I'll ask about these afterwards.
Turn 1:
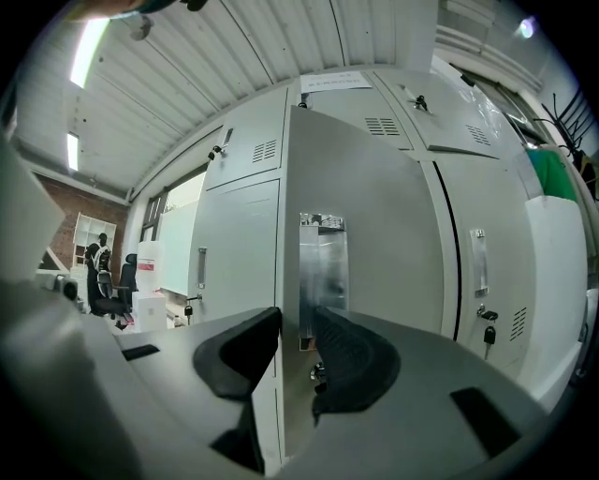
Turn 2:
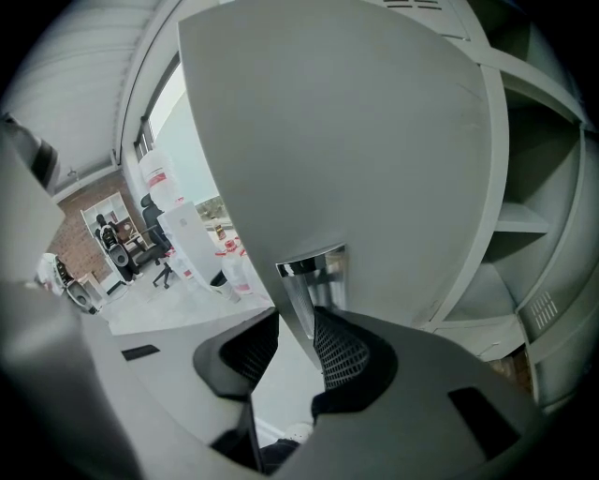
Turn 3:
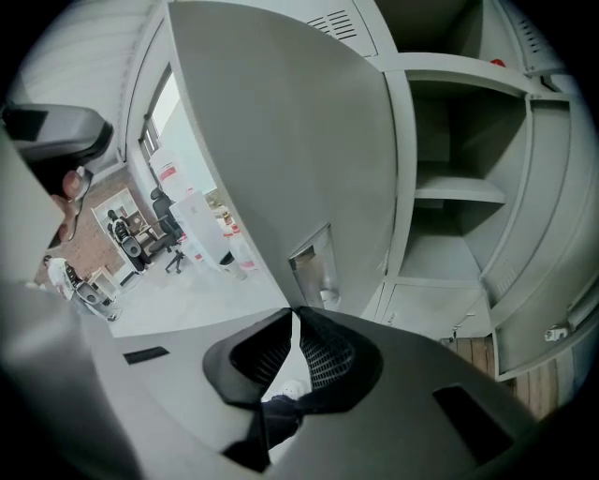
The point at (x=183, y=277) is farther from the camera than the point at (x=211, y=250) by 30.1 centimetres.
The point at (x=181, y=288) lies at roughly 140.7 centimetres from the camera.
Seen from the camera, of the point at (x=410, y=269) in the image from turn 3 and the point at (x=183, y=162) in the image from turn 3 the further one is the point at (x=183, y=162) in the image from turn 3.
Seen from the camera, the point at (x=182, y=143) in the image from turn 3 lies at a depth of 133.4 centimetres.
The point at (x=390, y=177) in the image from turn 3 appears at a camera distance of 18.1 centimetres.
